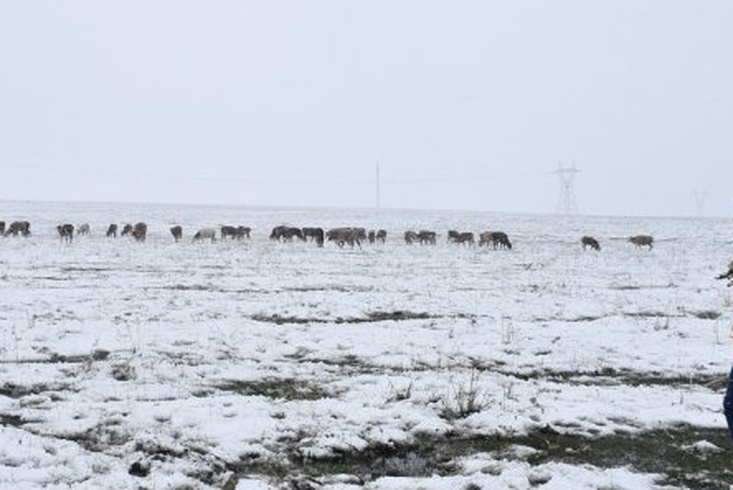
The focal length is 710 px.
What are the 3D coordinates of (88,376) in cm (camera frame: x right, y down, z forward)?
(-330, 157, 812)

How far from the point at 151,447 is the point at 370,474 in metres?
1.86

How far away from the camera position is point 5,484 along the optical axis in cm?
491

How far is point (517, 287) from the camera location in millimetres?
18715

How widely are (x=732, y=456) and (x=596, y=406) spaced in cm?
151

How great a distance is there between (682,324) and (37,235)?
34.4 m

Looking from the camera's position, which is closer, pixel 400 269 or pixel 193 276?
pixel 193 276

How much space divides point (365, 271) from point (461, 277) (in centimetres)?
323

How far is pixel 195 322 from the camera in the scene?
1188cm

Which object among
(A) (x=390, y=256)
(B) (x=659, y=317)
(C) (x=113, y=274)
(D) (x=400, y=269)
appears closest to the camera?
(B) (x=659, y=317)

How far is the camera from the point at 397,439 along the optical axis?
6.48 meters

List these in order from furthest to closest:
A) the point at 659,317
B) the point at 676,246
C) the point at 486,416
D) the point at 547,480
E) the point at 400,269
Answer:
1. the point at 676,246
2. the point at 400,269
3. the point at 659,317
4. the point at 486,416
5. the point at 547,480

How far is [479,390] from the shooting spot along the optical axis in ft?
26.6

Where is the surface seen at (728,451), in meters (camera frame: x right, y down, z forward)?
(3.16, 1.81, 6.48)

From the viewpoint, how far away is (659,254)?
34954mm

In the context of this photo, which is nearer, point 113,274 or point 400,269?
point 113,274

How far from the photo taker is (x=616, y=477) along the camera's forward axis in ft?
18.6

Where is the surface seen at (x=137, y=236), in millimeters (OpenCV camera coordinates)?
(-11880, -414, 35814)

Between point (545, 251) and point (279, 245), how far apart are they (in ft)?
42.6

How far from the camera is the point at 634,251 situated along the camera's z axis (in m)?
37.2

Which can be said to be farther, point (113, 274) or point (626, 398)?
point (113, 274)

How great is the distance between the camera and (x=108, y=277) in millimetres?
18541

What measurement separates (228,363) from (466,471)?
14.0ft
